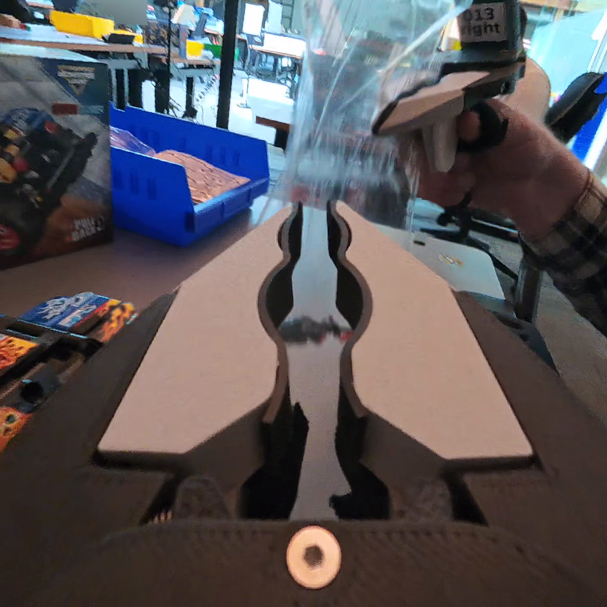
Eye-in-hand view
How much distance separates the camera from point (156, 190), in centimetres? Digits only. 48.1
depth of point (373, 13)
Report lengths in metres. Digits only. 0.207
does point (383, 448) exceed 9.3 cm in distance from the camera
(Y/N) N.
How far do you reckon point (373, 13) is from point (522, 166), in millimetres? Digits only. 185
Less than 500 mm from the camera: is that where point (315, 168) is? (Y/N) Y.
